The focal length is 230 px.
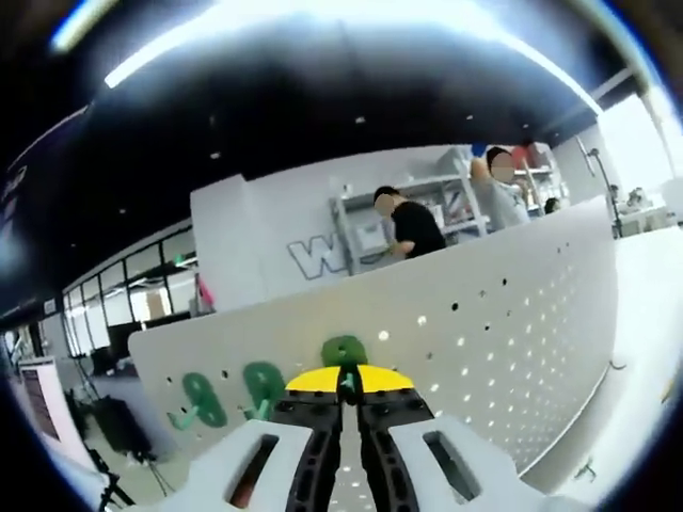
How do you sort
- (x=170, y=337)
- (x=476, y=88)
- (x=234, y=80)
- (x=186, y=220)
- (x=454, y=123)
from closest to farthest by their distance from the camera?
1. (x=170, y=337)
2. (x=234, y=80)
3. (x=476, y=88)
4. (x=454, y=123)
5. (x=186, y=220)

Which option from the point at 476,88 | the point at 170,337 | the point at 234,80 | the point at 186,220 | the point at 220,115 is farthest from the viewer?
the point at 186,220

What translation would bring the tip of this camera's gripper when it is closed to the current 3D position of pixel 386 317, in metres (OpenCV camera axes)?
(0.027, -0.017, 0.004)

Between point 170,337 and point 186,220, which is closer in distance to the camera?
point 170,337

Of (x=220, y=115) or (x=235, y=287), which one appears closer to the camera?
(x=220, y=115)

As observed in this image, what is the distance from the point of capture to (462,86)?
175.2 centimetres

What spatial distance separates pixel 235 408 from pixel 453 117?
3.259 metres

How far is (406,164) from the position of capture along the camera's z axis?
2.772m

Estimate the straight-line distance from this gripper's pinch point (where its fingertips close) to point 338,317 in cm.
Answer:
1.8

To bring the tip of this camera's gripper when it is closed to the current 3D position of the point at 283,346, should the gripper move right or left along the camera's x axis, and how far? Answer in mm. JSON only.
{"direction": "left", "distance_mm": 33}

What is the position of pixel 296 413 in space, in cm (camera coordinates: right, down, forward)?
(-1.7, 5.2, 6.3)

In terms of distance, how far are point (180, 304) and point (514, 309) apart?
380.8 cm

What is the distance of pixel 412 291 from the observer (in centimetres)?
13.2

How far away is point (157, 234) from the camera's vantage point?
2.677 m

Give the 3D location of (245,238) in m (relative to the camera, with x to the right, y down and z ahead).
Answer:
(-1.095, -0.238, 2.322)

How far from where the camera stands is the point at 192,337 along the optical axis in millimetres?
113

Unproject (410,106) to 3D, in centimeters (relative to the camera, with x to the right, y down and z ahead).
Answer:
(71.8, -170.6, 202.0)

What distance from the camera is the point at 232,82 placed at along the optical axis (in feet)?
4.020

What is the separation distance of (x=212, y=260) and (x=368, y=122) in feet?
7.643

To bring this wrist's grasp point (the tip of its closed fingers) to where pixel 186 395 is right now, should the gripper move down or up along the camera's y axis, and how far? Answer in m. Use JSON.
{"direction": "down", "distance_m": 0.044}

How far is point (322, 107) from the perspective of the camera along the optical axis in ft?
5.999

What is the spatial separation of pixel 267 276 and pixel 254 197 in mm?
989

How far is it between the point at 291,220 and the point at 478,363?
2.618 metres

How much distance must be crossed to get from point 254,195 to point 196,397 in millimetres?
2811

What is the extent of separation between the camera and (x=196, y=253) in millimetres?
2239

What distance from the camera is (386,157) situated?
9.037ft

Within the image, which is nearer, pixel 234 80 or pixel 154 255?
pixel 234 80
